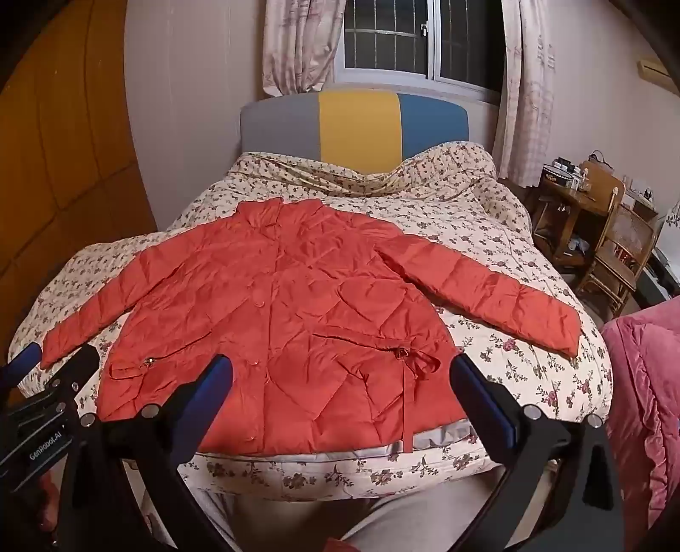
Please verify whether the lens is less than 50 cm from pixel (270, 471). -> yes
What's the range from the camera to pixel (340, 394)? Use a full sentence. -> The camera sees pixel (340, 394) at a depth of 29.2 cm.
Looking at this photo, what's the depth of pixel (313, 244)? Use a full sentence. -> Pixel (313, 244) lies at roughly 53.3 cm from the camera.
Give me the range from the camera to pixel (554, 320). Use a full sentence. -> Relative to the camera, pixel (554, 320) sits at a depth of 35.6 cm.
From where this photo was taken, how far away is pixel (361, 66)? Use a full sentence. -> Pixel (361, 66) is at a depth of 119.5 cm.
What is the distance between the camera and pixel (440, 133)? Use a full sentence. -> The estimated depth of pixel (440, 133) from the camera is 106.2 cm.
